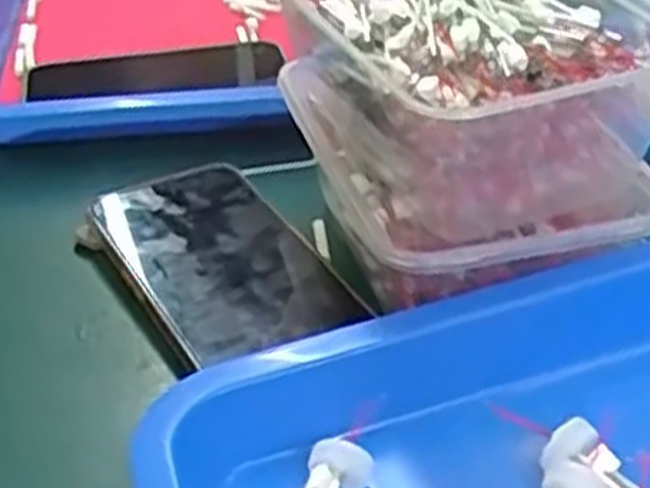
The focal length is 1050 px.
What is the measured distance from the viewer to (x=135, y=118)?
54.0 cm

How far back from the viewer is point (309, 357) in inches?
14.28

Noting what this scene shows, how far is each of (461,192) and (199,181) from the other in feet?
0.485

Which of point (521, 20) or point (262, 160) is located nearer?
point (521, 20)

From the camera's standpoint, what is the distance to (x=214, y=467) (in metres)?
0.358

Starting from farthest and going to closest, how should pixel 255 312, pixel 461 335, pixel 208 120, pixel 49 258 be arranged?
pixel 208 120, pixel 49 258, pixel 255 312, pixel 461 335

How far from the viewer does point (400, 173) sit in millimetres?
396

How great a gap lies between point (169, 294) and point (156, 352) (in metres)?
0.029

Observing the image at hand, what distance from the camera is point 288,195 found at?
52.9 cm

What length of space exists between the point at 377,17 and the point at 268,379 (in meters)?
0.142

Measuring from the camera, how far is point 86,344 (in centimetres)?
42.0

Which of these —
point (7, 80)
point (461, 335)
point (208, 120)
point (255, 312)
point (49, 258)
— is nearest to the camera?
point (461, 335)

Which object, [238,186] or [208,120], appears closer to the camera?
[238,186]

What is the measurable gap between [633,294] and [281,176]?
0.673 feet

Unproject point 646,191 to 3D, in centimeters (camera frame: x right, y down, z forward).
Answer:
(12.1, -2.0, 39.5)

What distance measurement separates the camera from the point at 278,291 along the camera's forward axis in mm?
432

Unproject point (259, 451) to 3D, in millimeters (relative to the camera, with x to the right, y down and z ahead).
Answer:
(-22, 71, 362)

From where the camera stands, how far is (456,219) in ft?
1.303

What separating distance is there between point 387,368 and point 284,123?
0.712 ft

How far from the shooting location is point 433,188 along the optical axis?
0.393 metres

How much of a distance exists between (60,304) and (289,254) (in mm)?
100

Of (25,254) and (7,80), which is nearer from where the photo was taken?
(25,254)

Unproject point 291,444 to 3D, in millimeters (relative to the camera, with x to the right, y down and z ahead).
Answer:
(-12, 70, 365)
